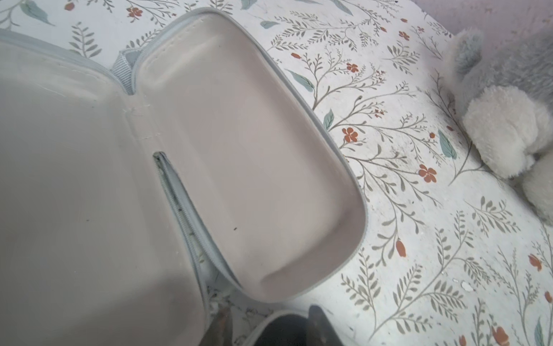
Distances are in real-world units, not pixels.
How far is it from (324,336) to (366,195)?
0.402ft

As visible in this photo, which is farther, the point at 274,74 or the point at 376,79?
the point at 376,79

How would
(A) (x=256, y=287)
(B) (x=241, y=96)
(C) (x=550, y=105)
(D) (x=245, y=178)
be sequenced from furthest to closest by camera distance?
(C) (x=550, y=105) → (B) (x=241, y=96) → (D) (x=245, y=178) → (A) (x=256, y=287)

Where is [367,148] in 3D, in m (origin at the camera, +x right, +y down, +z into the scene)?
(0.075, -0.018, 0.200)

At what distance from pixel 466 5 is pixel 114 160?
503 mm

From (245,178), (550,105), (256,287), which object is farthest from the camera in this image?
(550,105)

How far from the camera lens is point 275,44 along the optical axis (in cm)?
22.8

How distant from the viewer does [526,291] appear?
7.19 inches

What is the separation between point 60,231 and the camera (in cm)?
11.6

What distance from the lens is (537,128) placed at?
207mm

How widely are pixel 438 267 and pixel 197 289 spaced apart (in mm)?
164

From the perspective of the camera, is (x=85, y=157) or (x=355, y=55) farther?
(x=355, y=55)

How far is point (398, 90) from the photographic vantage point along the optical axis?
24.4cm

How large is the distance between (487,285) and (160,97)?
0.27 m

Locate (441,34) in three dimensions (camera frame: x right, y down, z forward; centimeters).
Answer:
(22.1, -17.2, 32.9)

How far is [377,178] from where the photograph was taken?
0.622 ft

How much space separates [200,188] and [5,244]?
0.09 m

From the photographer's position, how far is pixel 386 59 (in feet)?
0.87

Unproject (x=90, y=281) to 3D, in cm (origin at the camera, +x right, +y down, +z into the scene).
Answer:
(-8.8, 4.8, 11.1)

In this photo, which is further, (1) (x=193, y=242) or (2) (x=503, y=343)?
(2) (x=503, y=343)

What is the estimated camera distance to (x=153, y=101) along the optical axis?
0.17 meters

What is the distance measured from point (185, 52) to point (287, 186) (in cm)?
12.5

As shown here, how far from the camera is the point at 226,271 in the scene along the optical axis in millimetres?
125
